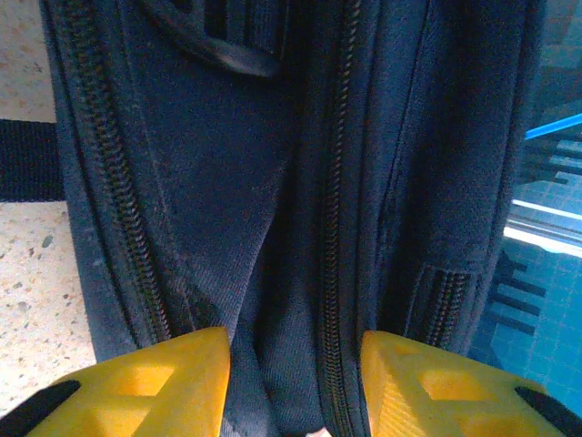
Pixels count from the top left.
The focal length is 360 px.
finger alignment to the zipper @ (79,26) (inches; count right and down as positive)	[-1.7, -2.9]
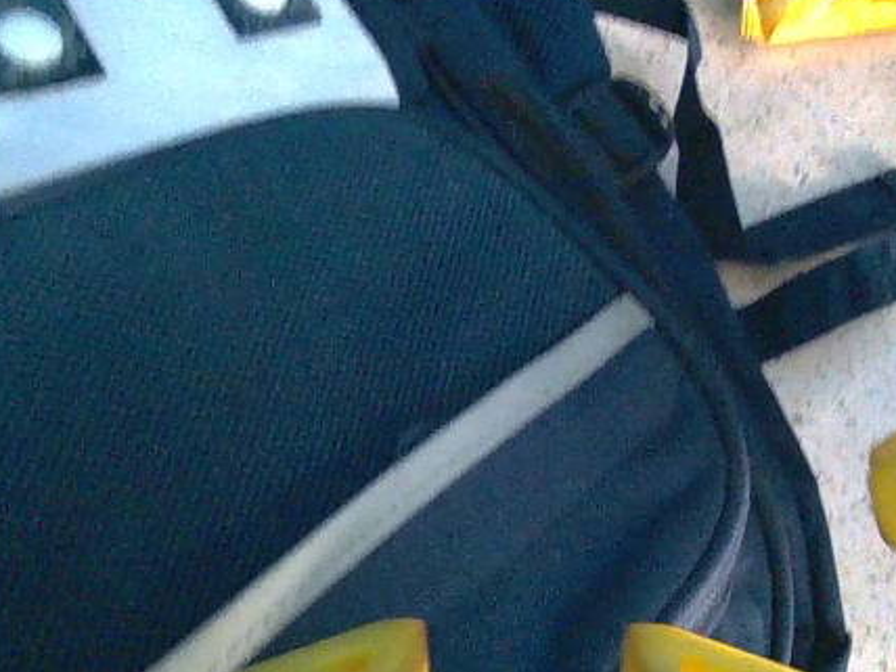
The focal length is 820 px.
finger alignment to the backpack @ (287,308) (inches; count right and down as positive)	[-1.9, -0.4]
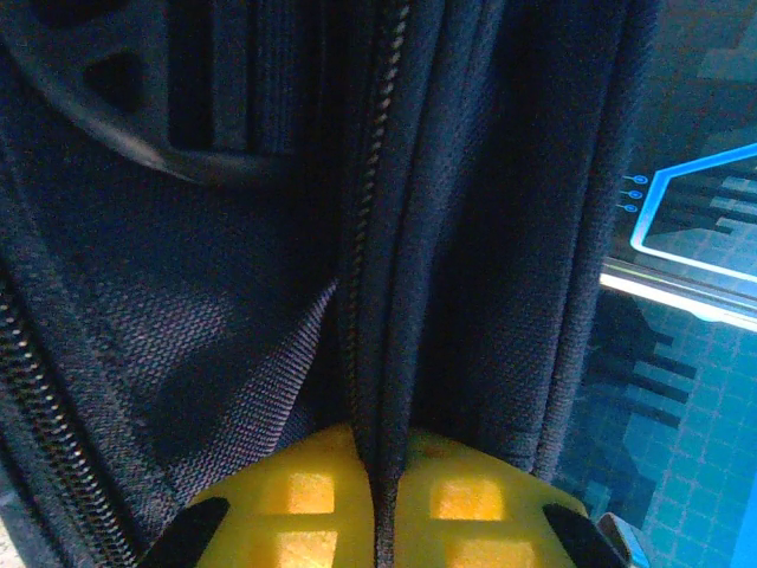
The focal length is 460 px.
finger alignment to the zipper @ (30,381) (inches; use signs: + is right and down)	[-2.0, -1.2]
